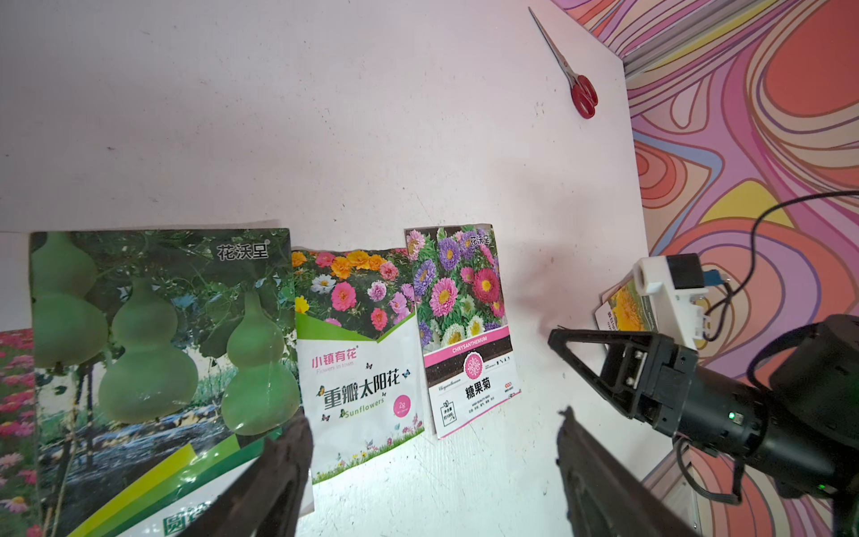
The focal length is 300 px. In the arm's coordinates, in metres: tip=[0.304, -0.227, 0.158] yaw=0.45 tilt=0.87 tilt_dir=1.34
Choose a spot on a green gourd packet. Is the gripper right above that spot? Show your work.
Green gourd packet: pixel (153, 335)
Going straight down, the gripper lands at: (308, 373)
Error right in the picture ≈ -0.083 m
Error up in the picture ≈ 0.027 m
Picture right, in the arm's axes = (cos(yaw), sin(yaw)) = (cos(0.45), sin(0.45)) = (0.900, 0.435)
Picture up, in the arm's axes = (-sin(yaw), cos(yaw)) = (-0.435, 0.900)
Move = error right × picture right + error up × picture up = -0.083 × (0.900, 0.435) + 0.027 × (-0.435, 0.900) = (-0.086, -0.012) m
Goal = tip + move = (0.304, -0.227) + (-0.086, -0.012) = (0.218, -0.239) m
Length of the move = √((-0.086)² + (-0.012)²) = 0.087 m
Lined up (within 0.02 m)? 0.087 ≥ 0.02, so no
